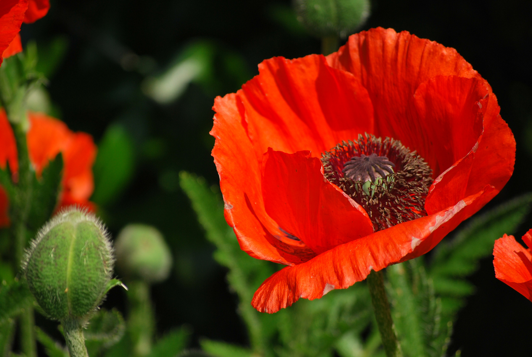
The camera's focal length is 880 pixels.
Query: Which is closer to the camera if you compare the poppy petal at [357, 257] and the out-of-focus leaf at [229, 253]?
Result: The closer one is the poppy petal.
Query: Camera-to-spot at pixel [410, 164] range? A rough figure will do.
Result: It's about 38 centimetres away.
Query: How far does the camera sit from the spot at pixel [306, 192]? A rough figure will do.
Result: Close to 32 centimetres.
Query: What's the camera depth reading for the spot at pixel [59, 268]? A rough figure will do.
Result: Maybe 32 centimetres.
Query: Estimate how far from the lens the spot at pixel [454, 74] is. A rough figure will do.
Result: About 35 centimetres.
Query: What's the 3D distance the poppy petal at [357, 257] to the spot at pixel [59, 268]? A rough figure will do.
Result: Looks like 11 centimetres.
